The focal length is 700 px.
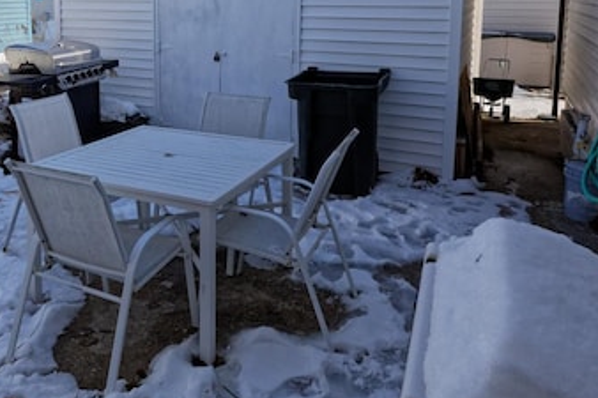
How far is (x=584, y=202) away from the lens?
5458 mm

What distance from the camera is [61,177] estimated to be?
2.64 m

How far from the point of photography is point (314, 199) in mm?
3292

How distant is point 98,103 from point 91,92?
181mm

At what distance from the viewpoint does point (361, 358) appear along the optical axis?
3.22 metres

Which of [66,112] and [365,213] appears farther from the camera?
[365,213]

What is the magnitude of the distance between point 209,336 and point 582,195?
319 centimetres

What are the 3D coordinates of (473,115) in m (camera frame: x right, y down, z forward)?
(1.77, -0.87, 7.52)

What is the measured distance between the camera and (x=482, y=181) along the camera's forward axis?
6459 millimetres

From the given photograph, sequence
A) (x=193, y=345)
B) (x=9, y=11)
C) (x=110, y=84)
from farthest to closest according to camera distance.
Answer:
1. (x=9, y=11)
2. (x=110, y=84)
3. (x=193, y=345)

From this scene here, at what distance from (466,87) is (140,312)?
4.73 meters

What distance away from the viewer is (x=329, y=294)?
385cm

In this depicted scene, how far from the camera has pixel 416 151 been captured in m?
6.44

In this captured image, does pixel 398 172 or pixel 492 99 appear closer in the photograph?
pixel 398 172

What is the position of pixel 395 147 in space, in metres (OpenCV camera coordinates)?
(0.85, -0.47, 6.51)

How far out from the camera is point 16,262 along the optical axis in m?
3.96

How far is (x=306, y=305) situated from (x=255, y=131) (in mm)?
1351

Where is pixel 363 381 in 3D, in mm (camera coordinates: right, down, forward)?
(255, 747, 3040)

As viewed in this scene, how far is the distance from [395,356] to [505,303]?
192 centimetres

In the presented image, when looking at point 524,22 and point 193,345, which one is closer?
point 193,345

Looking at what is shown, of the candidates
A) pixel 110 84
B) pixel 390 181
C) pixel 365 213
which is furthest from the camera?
pixel 110 84

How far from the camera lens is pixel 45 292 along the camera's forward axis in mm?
3641

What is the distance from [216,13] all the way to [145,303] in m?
4.03
